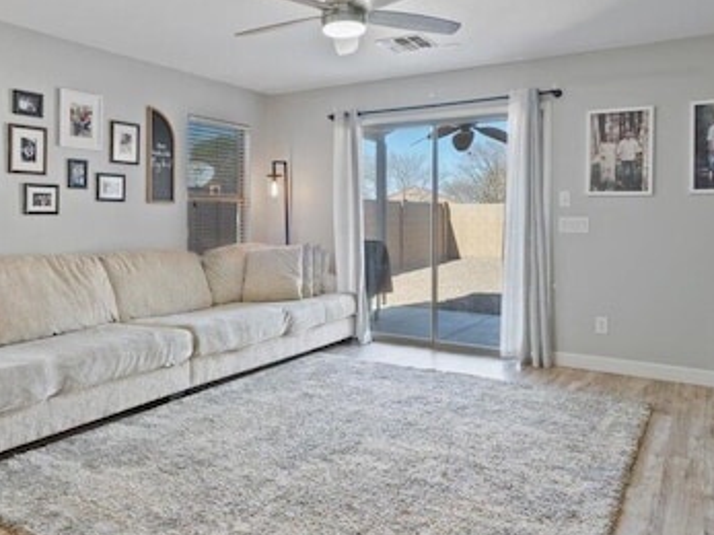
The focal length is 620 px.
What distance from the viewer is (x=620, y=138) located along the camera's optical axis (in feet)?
15.9

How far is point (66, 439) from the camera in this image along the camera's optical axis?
10.4 ft

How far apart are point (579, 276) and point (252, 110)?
3.43 meters

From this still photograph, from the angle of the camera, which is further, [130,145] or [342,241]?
[342,241]

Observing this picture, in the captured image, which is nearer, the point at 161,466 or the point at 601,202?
the point at 161,466

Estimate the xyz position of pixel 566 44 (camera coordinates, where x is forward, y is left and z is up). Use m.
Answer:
(4.64, -1.52, 1.65)

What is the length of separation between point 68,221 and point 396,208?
296 cm

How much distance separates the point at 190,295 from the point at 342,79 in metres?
2.46

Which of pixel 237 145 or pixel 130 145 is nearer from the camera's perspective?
pixel 130 145

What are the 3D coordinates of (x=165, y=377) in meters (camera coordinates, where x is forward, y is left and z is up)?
(3.79, 1.20, -0.68)

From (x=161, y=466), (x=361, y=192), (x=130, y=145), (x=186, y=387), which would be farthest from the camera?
(x=361, y=192)

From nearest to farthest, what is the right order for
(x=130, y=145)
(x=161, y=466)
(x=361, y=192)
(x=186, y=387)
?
1. (x=161, y=466)
2. (x=186, y=387)
3. (x=130, y=145)
4. (x=361, y=192)

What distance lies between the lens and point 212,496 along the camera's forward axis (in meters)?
2.60

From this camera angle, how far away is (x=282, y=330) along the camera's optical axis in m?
4.79

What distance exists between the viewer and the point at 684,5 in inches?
151

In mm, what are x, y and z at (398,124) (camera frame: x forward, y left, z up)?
(5808, -365, 1351)

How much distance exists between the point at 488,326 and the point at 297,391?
7.15 feet

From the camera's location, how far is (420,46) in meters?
4.48

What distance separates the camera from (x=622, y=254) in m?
4.93

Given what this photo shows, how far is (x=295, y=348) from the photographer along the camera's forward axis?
5.01 m

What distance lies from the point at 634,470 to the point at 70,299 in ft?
11.0

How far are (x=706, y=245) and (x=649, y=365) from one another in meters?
0.96

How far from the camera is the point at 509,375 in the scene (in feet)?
15.8
